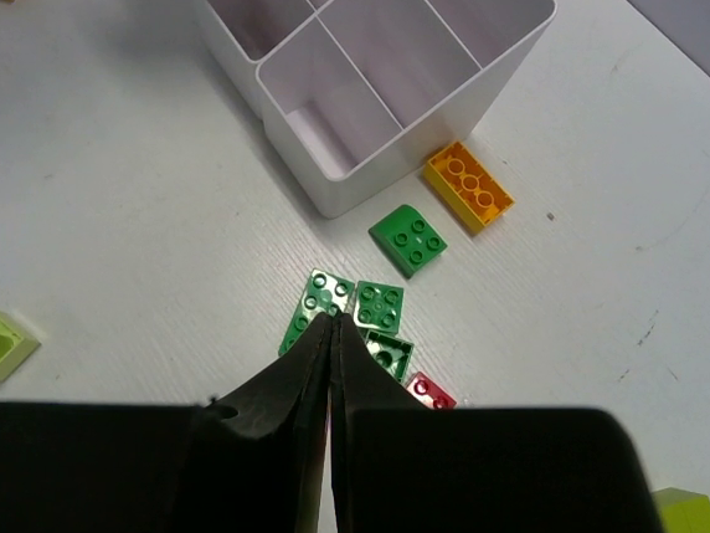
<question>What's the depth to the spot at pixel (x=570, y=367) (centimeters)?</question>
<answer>The camera is 34.6cm from the spot at pixel (x=570, y=367).</answer>
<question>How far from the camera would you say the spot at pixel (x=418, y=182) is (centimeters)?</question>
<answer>37.6cm from the camera.</answer>
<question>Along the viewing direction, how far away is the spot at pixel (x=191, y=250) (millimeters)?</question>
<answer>344mm.</answer>
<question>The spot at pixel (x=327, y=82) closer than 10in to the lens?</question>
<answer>No</answer>
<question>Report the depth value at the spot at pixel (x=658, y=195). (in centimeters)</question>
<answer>Around 39.3cm.</answer>
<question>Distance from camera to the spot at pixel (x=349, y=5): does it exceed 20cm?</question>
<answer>Yes</answer>
